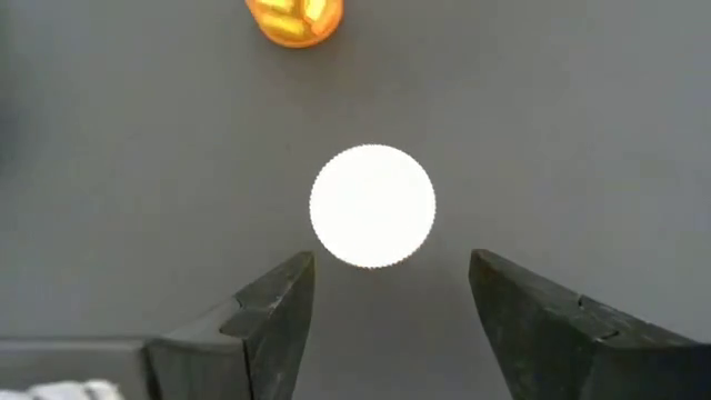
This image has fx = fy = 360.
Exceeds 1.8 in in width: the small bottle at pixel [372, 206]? nope
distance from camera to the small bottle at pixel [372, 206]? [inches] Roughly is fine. 3
